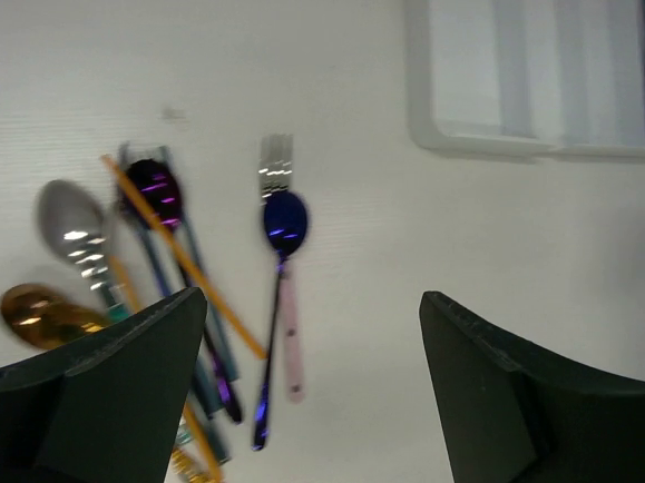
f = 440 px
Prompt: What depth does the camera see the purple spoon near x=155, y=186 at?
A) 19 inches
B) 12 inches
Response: B

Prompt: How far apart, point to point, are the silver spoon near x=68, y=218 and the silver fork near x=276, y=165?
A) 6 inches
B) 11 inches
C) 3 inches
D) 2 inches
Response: A

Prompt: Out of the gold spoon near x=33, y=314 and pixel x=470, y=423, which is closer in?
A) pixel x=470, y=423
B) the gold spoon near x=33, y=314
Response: A

